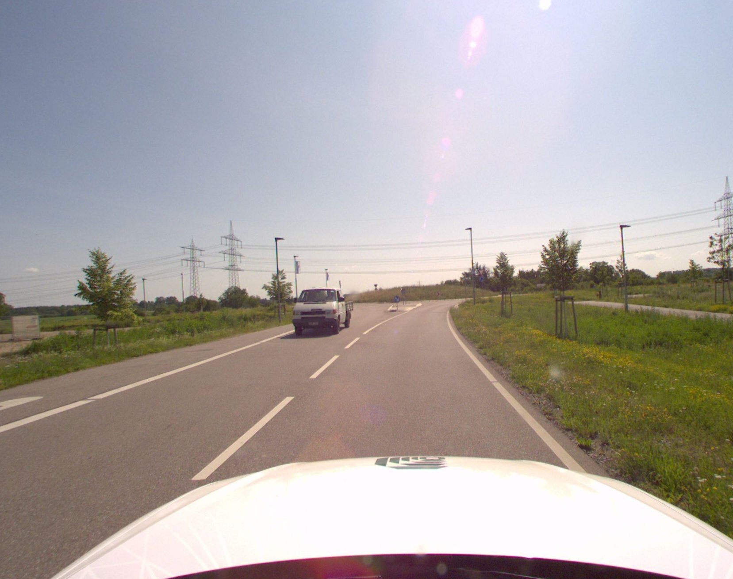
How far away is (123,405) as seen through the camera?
22.0 feet

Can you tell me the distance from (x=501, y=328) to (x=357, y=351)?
6.52 meters

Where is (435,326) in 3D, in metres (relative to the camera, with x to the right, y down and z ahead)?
(3.18, 1.65, 19.05)

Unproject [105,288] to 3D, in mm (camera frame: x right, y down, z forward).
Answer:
(-9329, -29, 16493)

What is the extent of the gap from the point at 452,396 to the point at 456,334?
915cm

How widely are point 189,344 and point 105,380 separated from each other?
26.9ft

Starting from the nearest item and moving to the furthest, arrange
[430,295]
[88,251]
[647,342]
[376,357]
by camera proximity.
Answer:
[376,357] < [647,342] < [88,251] < [430,295]

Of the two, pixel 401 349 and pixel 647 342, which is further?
pixel 647 342

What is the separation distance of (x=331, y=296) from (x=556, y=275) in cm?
944

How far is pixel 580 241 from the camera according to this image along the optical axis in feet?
49.4

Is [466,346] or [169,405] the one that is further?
[466,346]

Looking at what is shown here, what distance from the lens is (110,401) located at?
23.1ft

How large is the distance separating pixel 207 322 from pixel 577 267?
3248 cm

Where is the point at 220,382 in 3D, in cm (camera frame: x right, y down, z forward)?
(-265, 169, 819)

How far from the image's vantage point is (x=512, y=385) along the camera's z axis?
6.77 metres

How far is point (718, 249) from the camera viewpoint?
81.3ft

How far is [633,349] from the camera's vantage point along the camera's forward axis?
11.8 m

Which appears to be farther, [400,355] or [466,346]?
[466,346]

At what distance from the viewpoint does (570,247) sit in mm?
15170

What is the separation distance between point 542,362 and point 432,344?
5113 mm

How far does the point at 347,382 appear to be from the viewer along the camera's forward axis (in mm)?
7562

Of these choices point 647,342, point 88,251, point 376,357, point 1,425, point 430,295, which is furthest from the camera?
point 430,295

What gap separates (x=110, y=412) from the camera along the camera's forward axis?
20.7 feet
